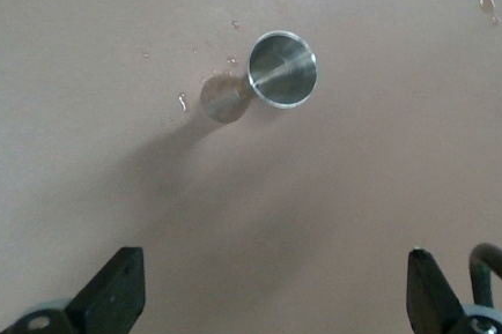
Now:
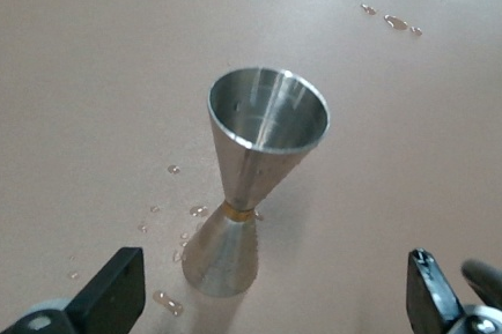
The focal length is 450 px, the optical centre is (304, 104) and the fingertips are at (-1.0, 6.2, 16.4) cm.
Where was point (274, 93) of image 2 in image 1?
[300, 58]
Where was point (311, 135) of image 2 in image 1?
[297, 99]
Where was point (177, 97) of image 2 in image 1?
out of view
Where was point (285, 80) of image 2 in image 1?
[309, 58]
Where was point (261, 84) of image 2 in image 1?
[294, 46]
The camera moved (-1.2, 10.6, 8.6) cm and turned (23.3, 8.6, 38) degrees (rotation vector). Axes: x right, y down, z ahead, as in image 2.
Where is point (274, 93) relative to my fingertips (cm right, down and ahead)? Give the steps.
Match in image 1: (300, 58)
Lens distortion: small
With the camera's turn undone = (300, 58) rotated by (-23.3, -8.6, -38) degrees = (267, 269)
Parallax in y = 269 − 93 = 176 px
Pixels from centre = 269 − 104 = 165 px
Depth = (focal length × move down − pixels from centre × move ahead) / parallax = (450 × 10.6 − 165 × 8.6) / 176 = (4770 − 1419) / 176 = 3351 / 176 = 19.0 cm
Right of the camera = (x − centre x) × depth / focal length = (274 − 304) × 19.0 / 450 = -1.3 cm
Down from the camera = (y − centre y) × depth / focal length = (93 − 104) × 19.0 / 450 = -0.5 cm
Offset = (right, down, depth) − fingertips = (-1.3, -0.5, 19.0) − (-1.0, 6.2, 16.4) = (-0.3, -6.7, 2.6) cm
Would the fingertips close on that exact spot? no
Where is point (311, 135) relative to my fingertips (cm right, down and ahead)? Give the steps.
Match in image 1: (297, 99)
Lens distortion: small
With the camera's turn undone = (297, 99) rotated by (-23.3, -8.6, -38) degrees = (291, 308)
Parallax in y = 308 − 135 = 173 px
Pixels from centre = 308 − 104 = 204 px
Depth = (focal length × move down − pixels from centre × move ahead) / parallax = (450 × 10.6 − 204 × 8.6) / 173 = (4770 − 1754.4) / 173 = 3015.6 / 173 = 17.4 cm
Right of the camera = (x − centre x) × depth / focal length = (311 − 304) × 17.4 / 450 = 0.3 cm
Down from the camera = (y − centre y) × depth / focal length = (135 − 104) × 17.4 / 450 = 1.2 cm
Offset = (right, down, depth) − fingertips = (0.3, 1.2, 17.4) − (-1.0, 6.2, 16.4) = (1.3, -5.0, 1.0) cm
Would the fingertips close on that exact spot? no
